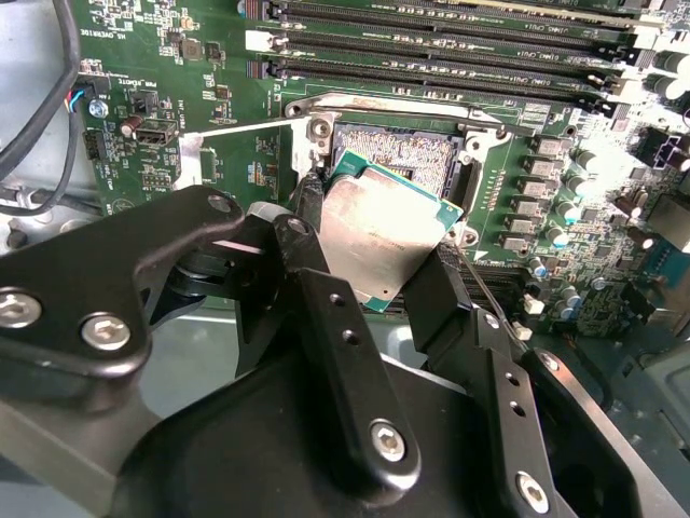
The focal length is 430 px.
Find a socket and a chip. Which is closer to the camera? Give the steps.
Socket: pixel (403, 161), depth: about 20.0 cm
Chip: pixel (377, 237), depth: about 14.5 cm
Depths: 14.5 < 20.0
Closer to the camera: chip
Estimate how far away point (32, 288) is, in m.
0.064
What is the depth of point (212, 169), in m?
0.206
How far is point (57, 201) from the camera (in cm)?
22.3
